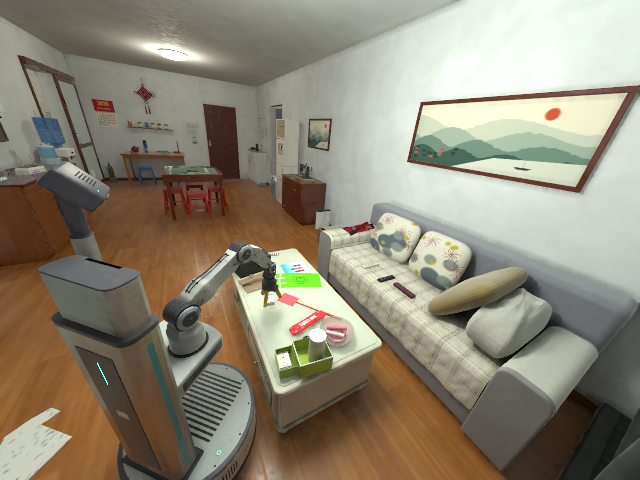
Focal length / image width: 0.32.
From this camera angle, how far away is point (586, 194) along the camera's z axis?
1393 mm

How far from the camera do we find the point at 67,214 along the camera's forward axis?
25.12 inches

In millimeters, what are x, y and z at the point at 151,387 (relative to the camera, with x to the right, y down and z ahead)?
(-487, 426, 657)

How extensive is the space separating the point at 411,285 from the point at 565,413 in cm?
120.4

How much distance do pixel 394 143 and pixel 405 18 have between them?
1099 mm

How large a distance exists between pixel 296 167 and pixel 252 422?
4413 mm

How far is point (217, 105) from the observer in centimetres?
627.1

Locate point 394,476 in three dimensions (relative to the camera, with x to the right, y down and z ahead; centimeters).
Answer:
(37.3, 118.6, 114.0)

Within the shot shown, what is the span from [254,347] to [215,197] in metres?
4.583

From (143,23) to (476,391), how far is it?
4.910m

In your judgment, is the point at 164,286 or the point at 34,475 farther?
the point at 164,286

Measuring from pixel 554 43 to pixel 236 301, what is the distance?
9.552ft

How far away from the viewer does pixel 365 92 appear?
2864 millimetres

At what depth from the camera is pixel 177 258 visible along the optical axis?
9.133 ft

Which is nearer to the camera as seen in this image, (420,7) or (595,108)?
(595,108)

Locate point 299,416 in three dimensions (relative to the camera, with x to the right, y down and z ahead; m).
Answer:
(-0.113, 0.970, 1.250)

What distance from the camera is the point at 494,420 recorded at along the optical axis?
3.796ft

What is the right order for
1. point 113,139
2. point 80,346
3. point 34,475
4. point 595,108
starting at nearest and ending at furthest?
point 80,346 < point 34,475 < point 595,108 < point 113,139

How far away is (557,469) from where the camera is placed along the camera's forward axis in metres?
1.218

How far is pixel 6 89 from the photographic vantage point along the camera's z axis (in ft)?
9.520

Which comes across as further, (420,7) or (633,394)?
(420,7)

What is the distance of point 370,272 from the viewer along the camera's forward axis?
2.016 meters

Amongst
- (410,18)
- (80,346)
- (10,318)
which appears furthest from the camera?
(410,18)
